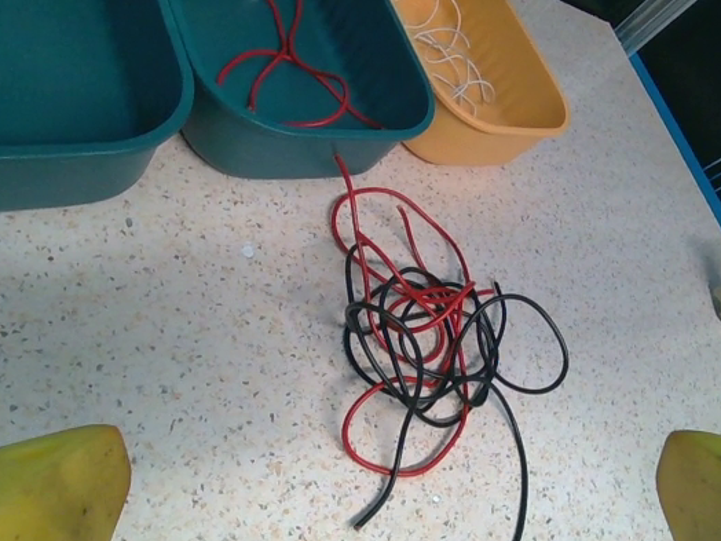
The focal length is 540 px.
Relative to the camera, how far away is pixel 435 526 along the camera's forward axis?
29.0 centimetres

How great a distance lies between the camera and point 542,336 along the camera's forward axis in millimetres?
403

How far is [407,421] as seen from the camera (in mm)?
284

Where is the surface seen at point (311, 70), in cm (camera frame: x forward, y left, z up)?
(39.6, 3.6, 14.8)

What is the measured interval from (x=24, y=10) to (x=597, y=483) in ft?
1.507

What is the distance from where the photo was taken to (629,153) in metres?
0.628

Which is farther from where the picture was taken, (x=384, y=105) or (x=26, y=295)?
(x=384, y=105)

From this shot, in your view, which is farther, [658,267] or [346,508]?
[658,267]

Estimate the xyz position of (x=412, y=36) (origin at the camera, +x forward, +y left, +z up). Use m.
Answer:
(0.486, -0.048, 0.215)

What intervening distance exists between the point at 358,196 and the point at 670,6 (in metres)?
0.702

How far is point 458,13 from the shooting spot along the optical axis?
1.706 feet

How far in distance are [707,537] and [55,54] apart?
34.9 centimetres

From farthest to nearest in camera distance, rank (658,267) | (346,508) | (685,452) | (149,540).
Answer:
(658,267), (346,508), (149,540), (685,452)

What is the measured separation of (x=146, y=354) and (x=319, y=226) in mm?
133

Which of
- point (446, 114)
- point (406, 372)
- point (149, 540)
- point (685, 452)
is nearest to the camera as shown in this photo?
point (685, 452)

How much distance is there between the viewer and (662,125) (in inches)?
28.53

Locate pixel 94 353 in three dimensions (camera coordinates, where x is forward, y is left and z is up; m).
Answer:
(0.246, 0.120, -0.037)

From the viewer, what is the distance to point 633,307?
48.2 centimetres

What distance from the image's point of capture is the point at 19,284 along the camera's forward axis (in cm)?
24.4

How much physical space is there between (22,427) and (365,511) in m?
0.160

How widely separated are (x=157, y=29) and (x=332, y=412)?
21.7 centimetres

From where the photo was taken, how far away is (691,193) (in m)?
0.671

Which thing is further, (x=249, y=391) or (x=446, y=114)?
(x=446, y=114)
